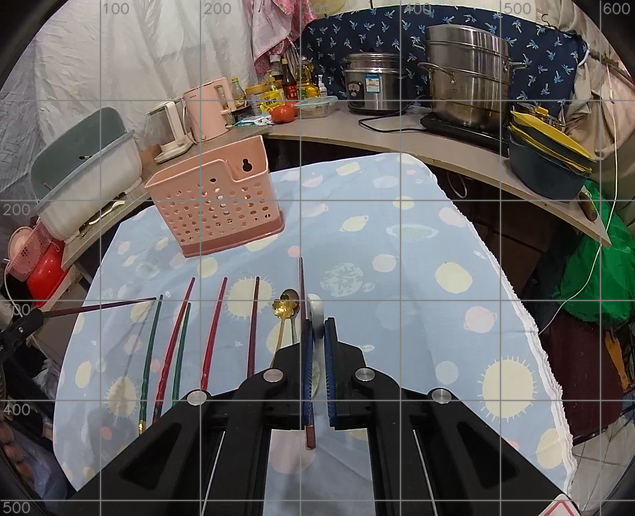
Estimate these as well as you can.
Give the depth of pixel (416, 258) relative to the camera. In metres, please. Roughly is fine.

0.29 metres

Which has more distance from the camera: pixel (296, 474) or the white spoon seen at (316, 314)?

pixel (296, 474)

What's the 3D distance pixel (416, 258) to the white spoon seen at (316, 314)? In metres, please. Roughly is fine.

0.21 metres

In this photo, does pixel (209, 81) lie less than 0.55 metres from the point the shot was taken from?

no

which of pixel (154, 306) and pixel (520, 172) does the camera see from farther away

pixel (520, 172)

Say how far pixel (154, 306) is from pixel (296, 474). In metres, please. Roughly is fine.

0.31 metres

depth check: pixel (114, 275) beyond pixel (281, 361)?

yes

